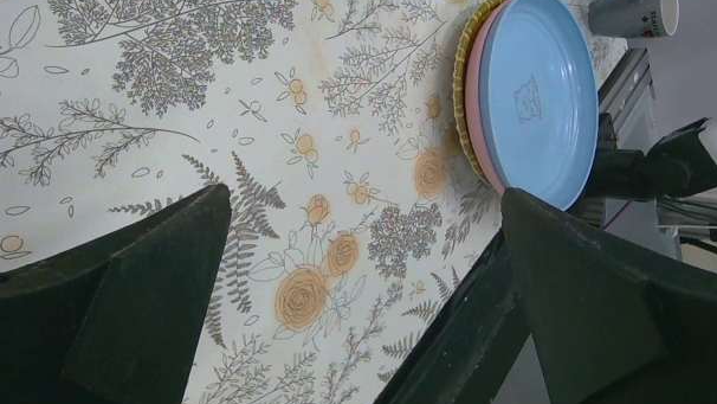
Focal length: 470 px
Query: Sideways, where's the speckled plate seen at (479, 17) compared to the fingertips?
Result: 9.1 centimetres right
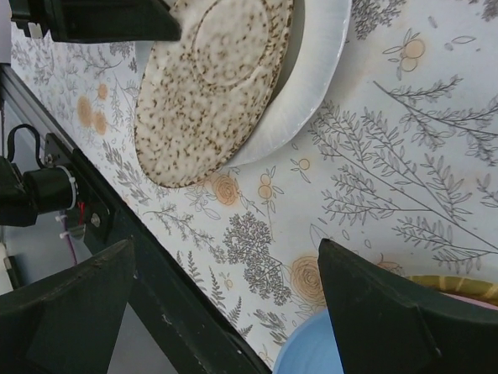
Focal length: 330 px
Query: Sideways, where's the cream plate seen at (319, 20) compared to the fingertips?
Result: 5.0 centimetres right
